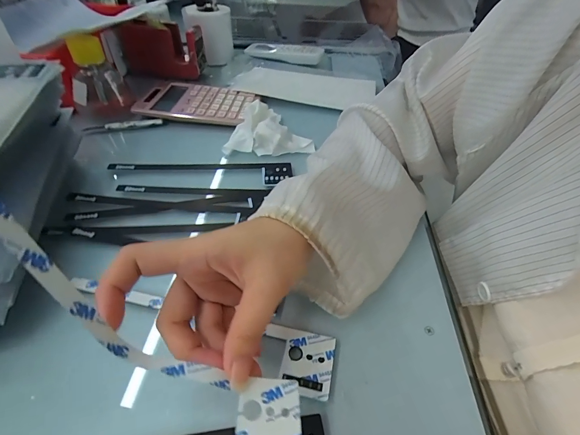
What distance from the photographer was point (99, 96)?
47.0 cm

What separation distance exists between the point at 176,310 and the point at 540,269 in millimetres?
245

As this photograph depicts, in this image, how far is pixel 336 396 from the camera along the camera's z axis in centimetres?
21.9

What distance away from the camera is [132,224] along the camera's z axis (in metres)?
0.323

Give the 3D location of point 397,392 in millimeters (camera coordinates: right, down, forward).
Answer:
(76, 124, 224)

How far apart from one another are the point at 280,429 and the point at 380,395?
3.30 inches

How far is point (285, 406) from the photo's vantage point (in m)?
0.186

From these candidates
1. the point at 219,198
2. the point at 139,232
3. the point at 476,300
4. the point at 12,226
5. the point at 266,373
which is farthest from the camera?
the point at 219,198

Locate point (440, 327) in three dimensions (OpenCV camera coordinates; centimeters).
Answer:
(12.3, 9.0, 26.0)

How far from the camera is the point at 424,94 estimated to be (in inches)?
11.68

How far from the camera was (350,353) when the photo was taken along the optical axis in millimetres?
244

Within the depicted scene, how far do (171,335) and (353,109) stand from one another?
27.9cm

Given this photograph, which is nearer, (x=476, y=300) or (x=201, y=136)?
(x=476, y=300)

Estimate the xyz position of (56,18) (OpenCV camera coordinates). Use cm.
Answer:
(-46.8, -39.8, 63.6)

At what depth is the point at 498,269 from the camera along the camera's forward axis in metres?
0.250

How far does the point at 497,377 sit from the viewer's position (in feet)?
0.858

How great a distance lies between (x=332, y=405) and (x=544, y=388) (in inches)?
5.55

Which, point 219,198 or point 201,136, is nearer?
point 219,198

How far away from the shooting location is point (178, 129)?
18.31 inches

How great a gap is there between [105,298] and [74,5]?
74.2 centimetres

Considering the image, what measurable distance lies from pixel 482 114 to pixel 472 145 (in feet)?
0.100

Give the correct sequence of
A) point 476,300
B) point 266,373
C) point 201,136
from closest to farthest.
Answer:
point 266,373
point 476,300
point 201,136

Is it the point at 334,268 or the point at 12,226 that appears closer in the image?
the point at 12,226
